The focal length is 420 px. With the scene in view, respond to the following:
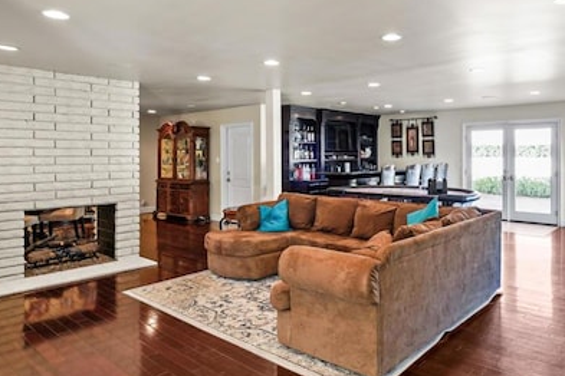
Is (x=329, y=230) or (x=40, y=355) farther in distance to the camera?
(x=329, y=230)

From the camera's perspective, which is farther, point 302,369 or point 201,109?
point 201,109

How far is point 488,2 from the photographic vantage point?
2460mm

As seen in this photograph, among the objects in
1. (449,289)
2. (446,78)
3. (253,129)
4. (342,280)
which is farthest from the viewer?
(253,129)

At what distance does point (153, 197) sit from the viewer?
11.1 m

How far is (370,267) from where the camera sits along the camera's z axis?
8.58ft

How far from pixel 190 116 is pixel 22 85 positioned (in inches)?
191

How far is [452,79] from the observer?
17.3ft

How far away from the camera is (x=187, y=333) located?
3607 mm

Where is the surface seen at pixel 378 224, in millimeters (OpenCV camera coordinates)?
(1113, 409, 4684)

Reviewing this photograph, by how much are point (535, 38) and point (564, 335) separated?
2476 mm

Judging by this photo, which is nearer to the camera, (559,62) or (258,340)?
(258,340)

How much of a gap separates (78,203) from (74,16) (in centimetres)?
314

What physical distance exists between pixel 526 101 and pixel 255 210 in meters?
5.68

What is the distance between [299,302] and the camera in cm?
308

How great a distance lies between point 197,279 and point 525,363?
3430mm

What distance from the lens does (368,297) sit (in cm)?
260

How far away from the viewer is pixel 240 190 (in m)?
8.91

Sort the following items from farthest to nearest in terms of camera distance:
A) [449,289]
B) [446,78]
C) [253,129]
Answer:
[253,129] > [446,78] > [449,289]

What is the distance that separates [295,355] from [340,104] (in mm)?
6062

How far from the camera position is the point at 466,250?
3.48 meters

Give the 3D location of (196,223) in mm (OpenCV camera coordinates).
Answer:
(-1762, 707, 9225)

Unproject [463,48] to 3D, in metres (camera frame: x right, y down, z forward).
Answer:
(1.70, -1.32, 3.62)
